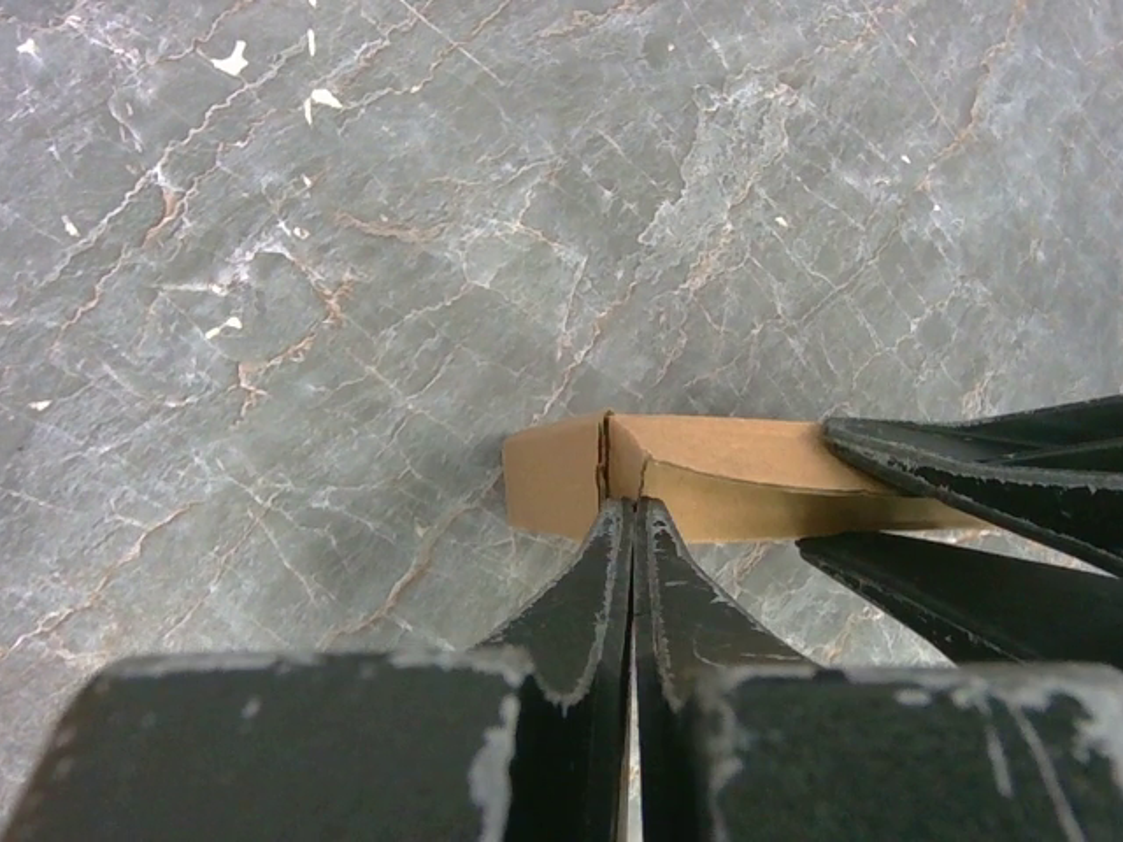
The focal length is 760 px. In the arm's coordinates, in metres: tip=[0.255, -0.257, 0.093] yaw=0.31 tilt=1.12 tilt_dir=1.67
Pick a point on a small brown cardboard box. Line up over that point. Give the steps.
Small brown cardboard box: at (748, 478)
Where the gripper would land: (535, 535)
Gap right in the image ≈ 0.019 m
Gap up in the image ≈ 0.007 m
Image right, in the arm's axes = (cos(yaw), sin(yaw)) = (cos(0.31), sin(0.31)) = (0.952, 0.305)
Image up, in the arm's axes = (-sin(yaw), cos(yaw)) = (-0.305, 0.952)
Move = gap right × image right + gap up × image up = 0.019 × (0.952, 0.305) + 0.007 × (-0.305, 0.952) = (0.016, 0.012) m
Goal = tip + move = (0.255, -0.257) + (0.016, 0.012) = (0.271, -0.245) m
Length of the move = √(0.016² + 0.012²) = 0.02000 m
Already lined up (within 0.02 m)? 0.02000 ≥ 0.02, so no
